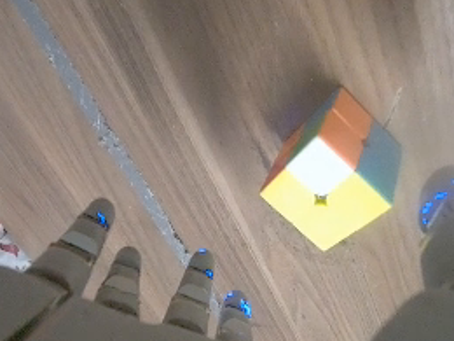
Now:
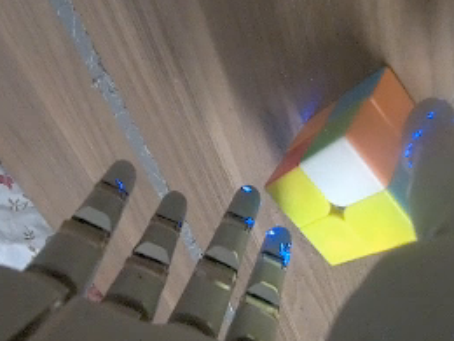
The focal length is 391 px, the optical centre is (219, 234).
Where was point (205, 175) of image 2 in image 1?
[204, 206]
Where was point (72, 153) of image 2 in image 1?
[79, 209]
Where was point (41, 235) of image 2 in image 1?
hidden
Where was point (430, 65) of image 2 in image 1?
[373, 81]
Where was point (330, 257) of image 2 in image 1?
[320, 243]
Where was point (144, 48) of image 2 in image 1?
[144, 104]
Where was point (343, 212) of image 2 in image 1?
[325, 199]
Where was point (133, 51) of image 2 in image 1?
[135, 108]
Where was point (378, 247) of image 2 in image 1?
[359, 224]
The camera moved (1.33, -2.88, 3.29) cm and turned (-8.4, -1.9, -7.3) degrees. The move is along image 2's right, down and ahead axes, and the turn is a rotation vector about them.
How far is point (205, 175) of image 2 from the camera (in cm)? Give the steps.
Same point in image 1: (204, 206)
Lens distortion: small, but non-square pixels can throw off triangulation
Depth by eye ≈ 27.1 cm
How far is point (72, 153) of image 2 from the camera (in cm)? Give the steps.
Same point in image 1: (79, 209)
Lens distortion: small, but non-square pixels can throw off triangulation
Depth by eye ≈ 35.2 cm
